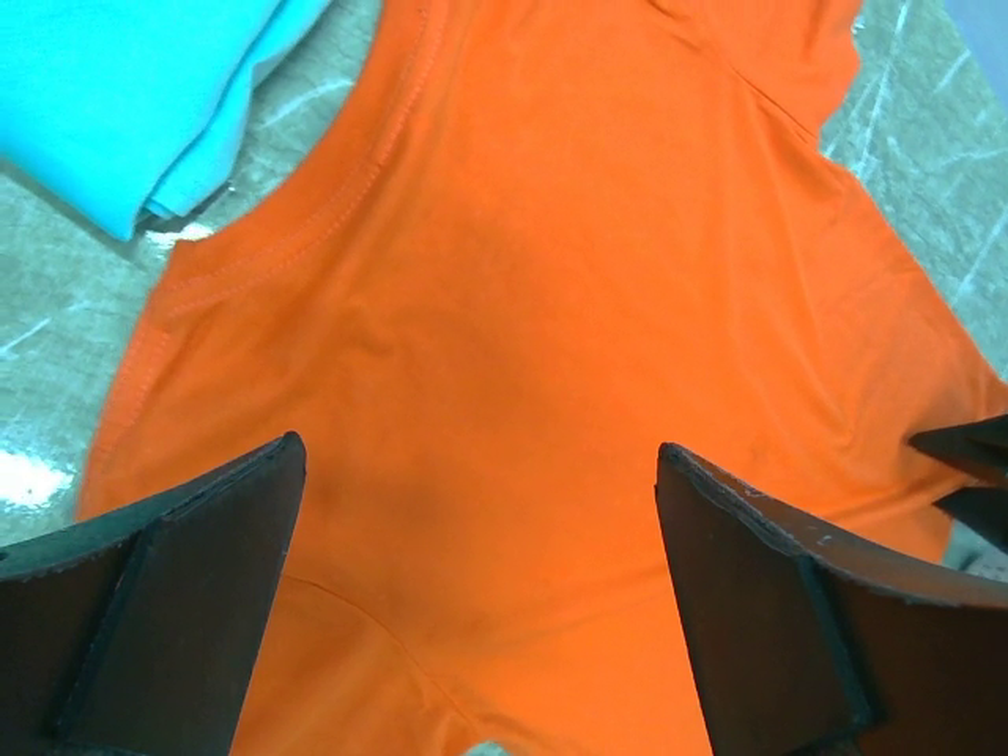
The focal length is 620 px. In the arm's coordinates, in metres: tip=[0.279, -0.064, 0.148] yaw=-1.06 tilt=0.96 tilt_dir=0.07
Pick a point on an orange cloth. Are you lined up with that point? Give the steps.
Orange cloth: at (569, 244)
Where the gripper would land, going straight down: (327, 410)
Gap right in the image ≈ 0.123 m
Gap up in the image ≈ 0.082 m
Image right, in the arm's axes = (cos(yaw), sin(yaw)) = (cos(-1.06), sin(-1.06)) = (0.489, -0.872)
Image up, in the arm's axes = (-sin(yaw), cos(yaw)) = (0.872, 0.489)
Move = gap right × image right + gap up × image up = 0.123 × (0.489, -0.872) + 0.082 × (0.872, 0.489) = (0.132, -0.067) m
New position = tip + move = (0.279, -0.064) + (0.132, -0.067) = (0.411, -0.131) m
Length of the move = √(0.132² + (-0.067)²) = 0.148 m
Lined up (within 0.02 m)? 0.148 ≥ 0.02, so no
